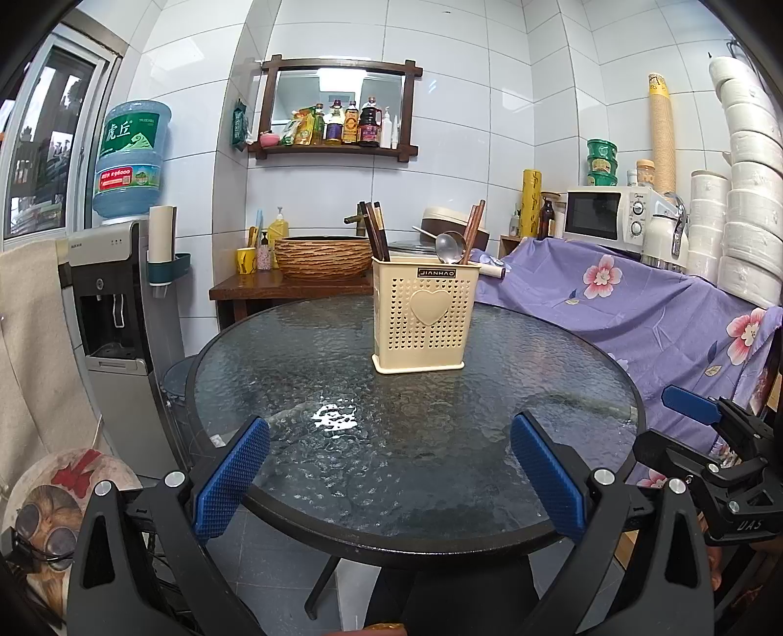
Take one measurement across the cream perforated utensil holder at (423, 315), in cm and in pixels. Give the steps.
Physical span: about 13.8 cm
Edges: (374, 315), (471, 315)
Span in pixels = 471 - 374 = 97 px
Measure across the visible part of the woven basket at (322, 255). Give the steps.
Physical span: about 14.8 cm
Edges: (323, 237), (323, 281)
Span in pixels = 281 - 237 = 44 px
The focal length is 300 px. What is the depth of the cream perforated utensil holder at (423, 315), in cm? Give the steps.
Depth = focal length * physical span / span in pixels = 300 * 13.8 / 97 = 42.7 cm
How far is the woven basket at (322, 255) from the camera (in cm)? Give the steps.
Depth = focal length * physical span / span in pixels = 300 * 14.8 / 44 = 100.9 cm
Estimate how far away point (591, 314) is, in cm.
78.1
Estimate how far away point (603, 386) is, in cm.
39.5
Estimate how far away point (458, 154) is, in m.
1.30
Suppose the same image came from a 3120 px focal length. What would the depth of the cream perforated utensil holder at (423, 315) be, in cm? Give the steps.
Depth = focal length * physical span / span in pixels = 3120 * 13.8 / 97 = 443.9 cm
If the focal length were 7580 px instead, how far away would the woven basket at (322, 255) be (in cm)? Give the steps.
Depth = focal length * physical span / span in pixels = 7580 * 14.8 / 44 = 2549.6 cm
